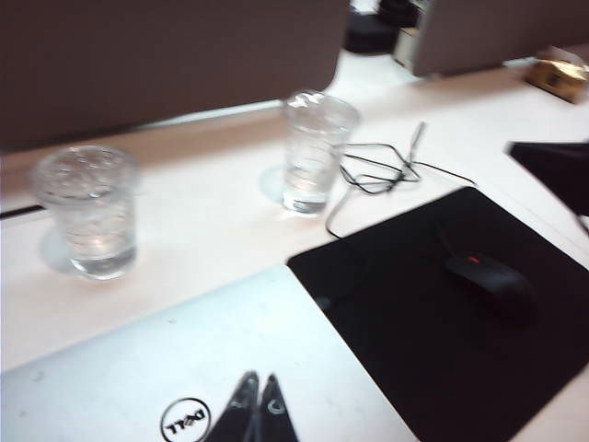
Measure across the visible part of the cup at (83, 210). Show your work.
True span ≈ 13.8 cm
Endpoints: (83, 145), (83, 274)
Apparent span = 274 − 145 = 129 px
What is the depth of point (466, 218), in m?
0.619
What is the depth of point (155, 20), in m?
0.562
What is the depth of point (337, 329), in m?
0.446
